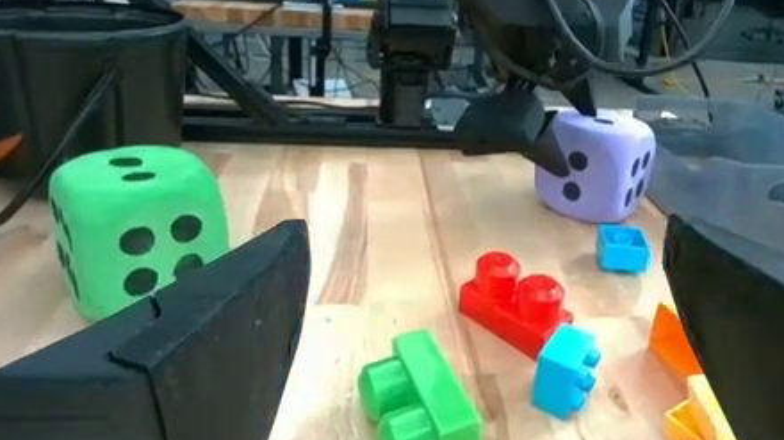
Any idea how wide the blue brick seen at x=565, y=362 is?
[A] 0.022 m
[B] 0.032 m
[B]
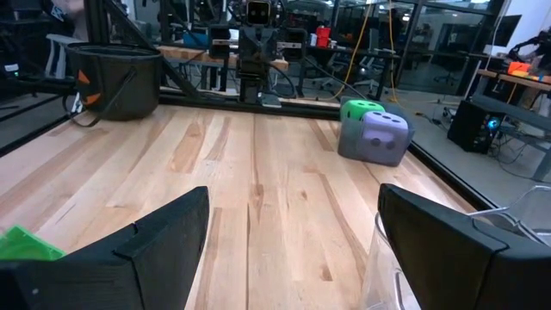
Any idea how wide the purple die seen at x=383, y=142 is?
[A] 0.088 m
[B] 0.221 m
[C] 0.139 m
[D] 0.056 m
[A]
